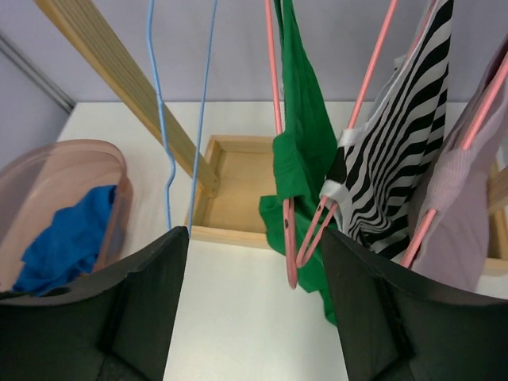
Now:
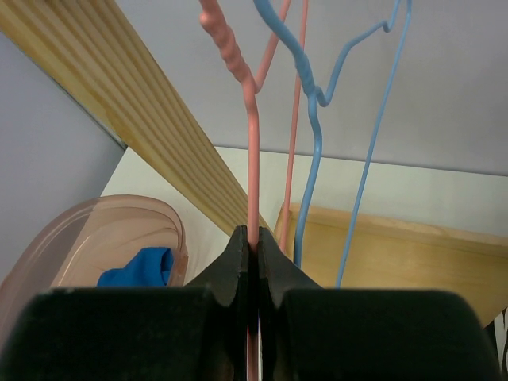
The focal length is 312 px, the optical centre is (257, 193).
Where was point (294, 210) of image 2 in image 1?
[220, 141]
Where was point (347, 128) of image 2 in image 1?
[259, 69]
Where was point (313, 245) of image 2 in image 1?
[239, 169]
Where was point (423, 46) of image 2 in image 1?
out of view
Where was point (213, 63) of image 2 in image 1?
[138, 14]
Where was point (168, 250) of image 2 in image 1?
[115, 187]
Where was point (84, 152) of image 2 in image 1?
[29, 114]
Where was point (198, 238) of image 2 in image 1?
[142, 177]
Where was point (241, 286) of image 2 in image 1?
on the gripper
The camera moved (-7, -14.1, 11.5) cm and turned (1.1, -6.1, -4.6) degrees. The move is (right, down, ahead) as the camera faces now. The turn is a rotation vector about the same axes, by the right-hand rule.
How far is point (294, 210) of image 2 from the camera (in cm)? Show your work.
In image 1: (220, 141)
Lens distortion: small
Corrected for the turn = (220, 141) rotated by (-1.1, 6.1, 4.6) degrees = (257, 146)
Disparity in y = 146 − 210 = -64 px
Pixels from centre = 146 − 193 = -47 px
Depth = (focal length × move down − pixels from centre × move ahead) / disparity = (312 × (-14.1) − (-47) × 11.5) / (-64) = (-4399.2 − (-540.5)) / (-64) = -3858.7 / (-64) = 60.3 cm
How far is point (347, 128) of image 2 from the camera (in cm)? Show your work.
In image 1: (259, 69)
Lens distortion: small
Corrected for the turn = (259, 69) rotated by (-1.1, 6.1, 4.6) degrees = (302, 77)
Disparity in y = 77 − 128 = -51 px
Pixels from centre = 77 − 193 = -116 px
Depth = (focal length × move down − pixels from centre × move ahead) / disparity = (312 × (-14.1) − (-116) × 11.5) / (-51) = (-4399.2 − (-1334)) / (-51) = -3065.2 / (-51) = 60.1 cm
